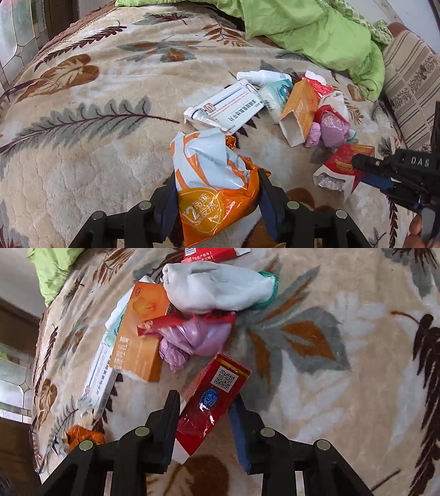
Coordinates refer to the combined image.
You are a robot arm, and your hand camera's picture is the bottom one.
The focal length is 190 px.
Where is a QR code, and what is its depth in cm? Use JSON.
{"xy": [224, 379], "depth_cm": 11.1}
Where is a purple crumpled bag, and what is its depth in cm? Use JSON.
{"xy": [197, 336], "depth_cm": 14.9}
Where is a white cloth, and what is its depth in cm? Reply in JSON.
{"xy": [215, 290], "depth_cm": 14.8}
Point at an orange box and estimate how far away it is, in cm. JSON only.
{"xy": [138, 339], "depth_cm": 18.3}
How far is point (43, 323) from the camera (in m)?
0.513
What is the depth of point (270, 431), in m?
0.077
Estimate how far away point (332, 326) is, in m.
0.135
